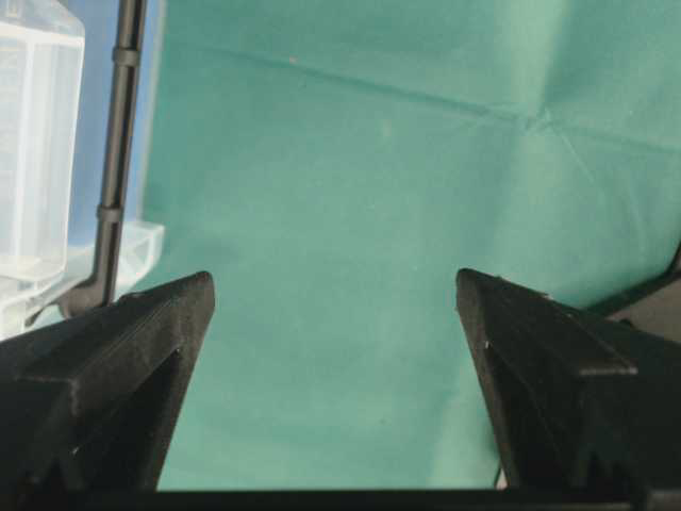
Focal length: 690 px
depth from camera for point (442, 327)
373 millimetres.
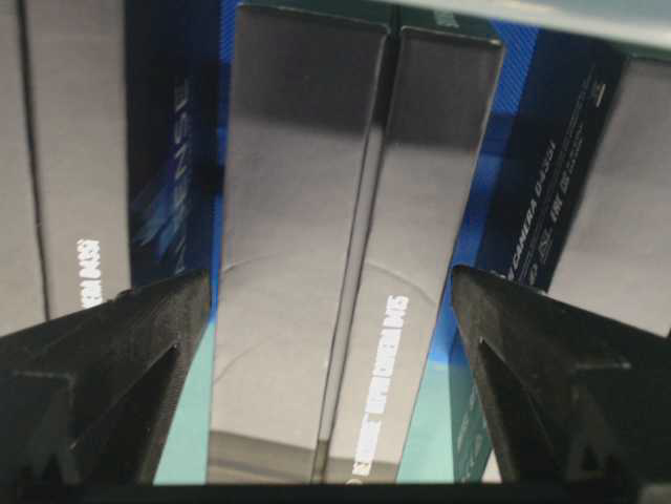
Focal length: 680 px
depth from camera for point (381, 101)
139 millimetres.
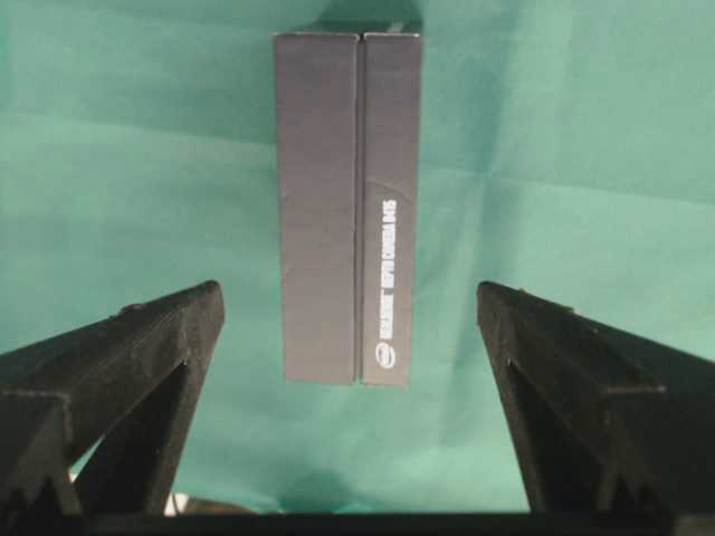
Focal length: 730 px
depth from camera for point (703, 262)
365 millimetres.
